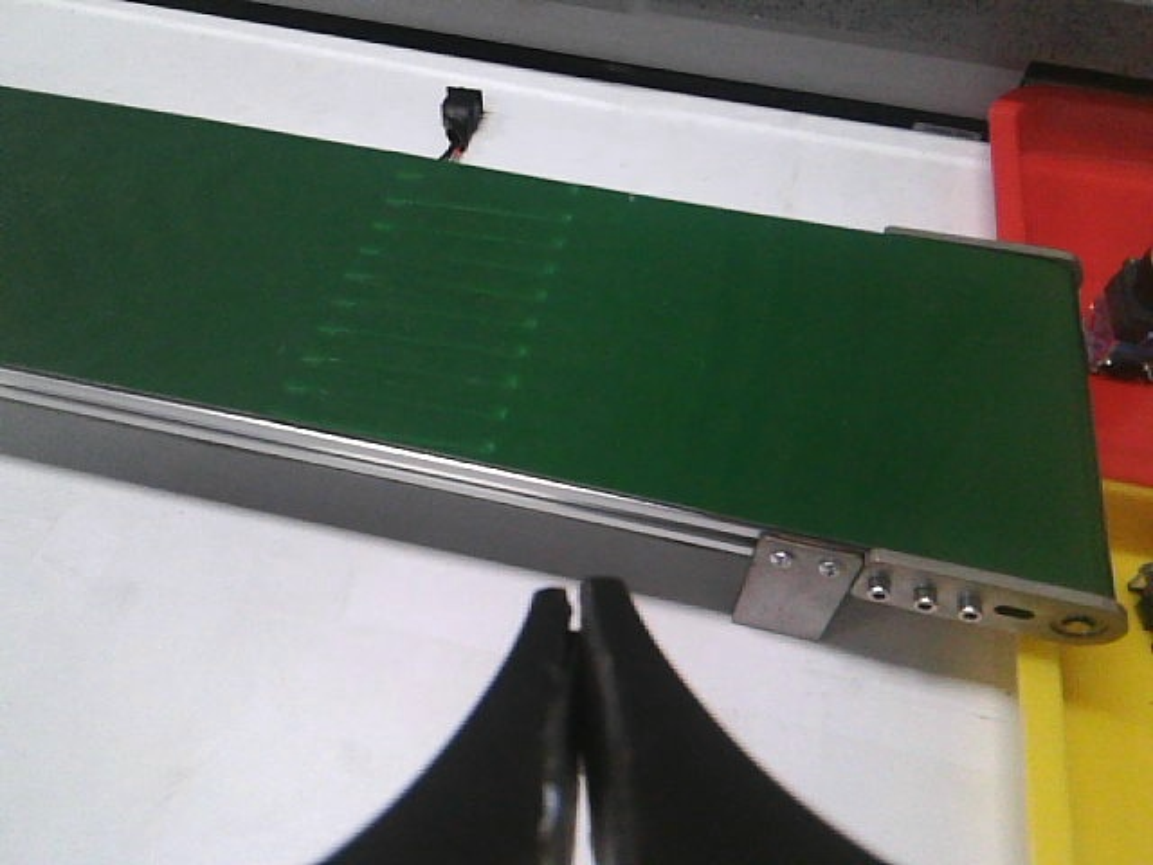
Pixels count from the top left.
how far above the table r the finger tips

The tips are 21.3 centimetres up.

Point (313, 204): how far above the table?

Its height is 7.1 centimetres.

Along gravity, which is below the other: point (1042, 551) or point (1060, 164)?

It's point (1060, 164).

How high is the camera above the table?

It's 32.6 centimetres up.

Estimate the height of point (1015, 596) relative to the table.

It's 6.6 centimetres up.

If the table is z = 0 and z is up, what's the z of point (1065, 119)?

It's 2.3 centimetres up.

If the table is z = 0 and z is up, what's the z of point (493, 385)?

It's 7.0 centimetres up.

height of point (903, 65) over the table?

Its height is 3.2 centimetres.

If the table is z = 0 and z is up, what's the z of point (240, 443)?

Its height is 5.8 centimetres.

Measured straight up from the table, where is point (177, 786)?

It's 0.0 centimetres up.

